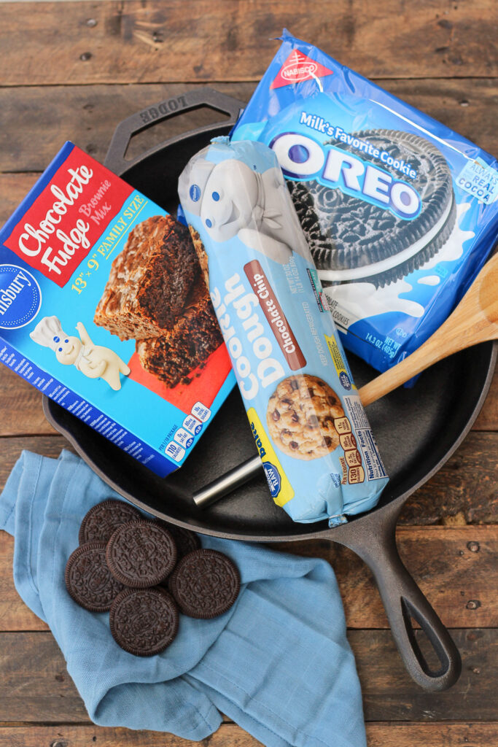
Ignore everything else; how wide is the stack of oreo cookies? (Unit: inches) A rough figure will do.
around 5 inches
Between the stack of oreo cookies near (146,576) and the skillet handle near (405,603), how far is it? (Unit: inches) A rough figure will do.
around 7 inches
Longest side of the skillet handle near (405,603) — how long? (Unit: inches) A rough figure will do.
around 5 inches
